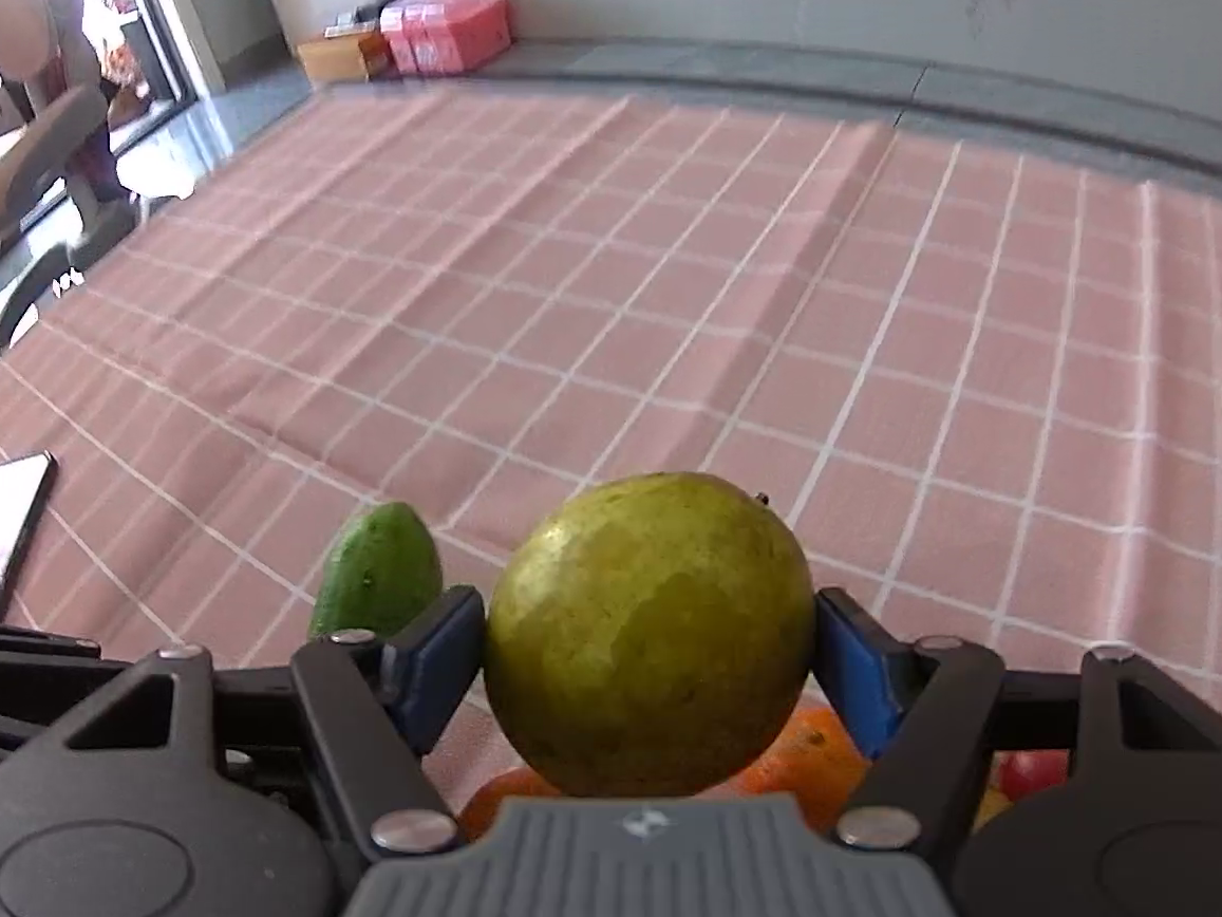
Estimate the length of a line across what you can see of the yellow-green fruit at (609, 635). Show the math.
True span ≈ 5.1 cm
Opposite edges: (487, 635), (813, 635)
Span in the image = 813 - 487 = 326 px
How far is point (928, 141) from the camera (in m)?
0.431
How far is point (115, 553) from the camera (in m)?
0.302
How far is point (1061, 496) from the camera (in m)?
0.253
